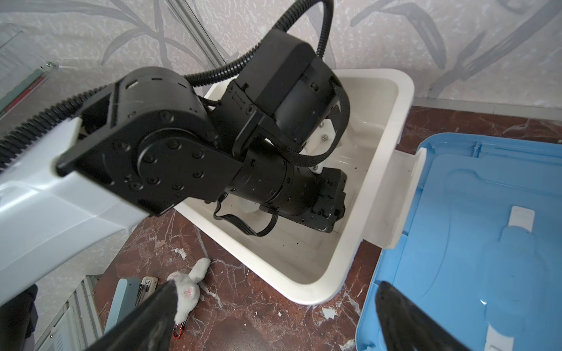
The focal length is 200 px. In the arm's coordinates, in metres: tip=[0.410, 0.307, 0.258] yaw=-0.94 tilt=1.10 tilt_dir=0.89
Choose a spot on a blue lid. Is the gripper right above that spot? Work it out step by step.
Blue lid: pixel (477, 271)
Spot straight below the gripper: (314, 298)
Error right in the picture ~ 0.157 m
Error up in the picture ~ 0.029 m
Picture right, in the arm's axes = (cos(yaw), sin(yaw)) = (cos(-0.94), sin(-0.94)) = (0.590, -0.808)
Picture up, in the arm's axes = (-sin(yaw), cos(yaw)) = (0.808, 0.590)
Move = error right * picture right + error up * picture up = 0.157 * (0.590, -0.808) + 0.029 * (0.808, 0.590) = (0.116, -0.110) m
New position = tip + move = (0.410, 0.307) + (0.116, -0.110) = (0.526, 0.197) m
Distance to move = sqrt(0.116**2 + (-0.110)**2) = 0.160 m
Lined up (within 0.02 m)? 0.160 >= 0.02, so no
